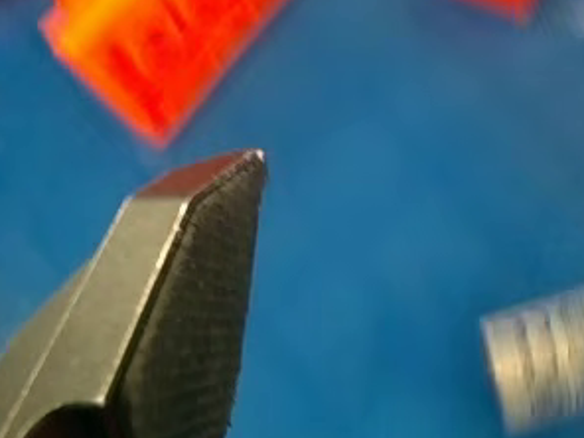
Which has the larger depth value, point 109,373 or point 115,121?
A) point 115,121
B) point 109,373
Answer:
A)
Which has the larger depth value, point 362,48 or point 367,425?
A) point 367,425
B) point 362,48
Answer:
B)
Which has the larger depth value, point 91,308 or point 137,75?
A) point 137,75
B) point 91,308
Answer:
A)
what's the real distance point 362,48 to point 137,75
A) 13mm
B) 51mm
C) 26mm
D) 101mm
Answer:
B)
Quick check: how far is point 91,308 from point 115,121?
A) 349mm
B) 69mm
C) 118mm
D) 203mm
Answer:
C)
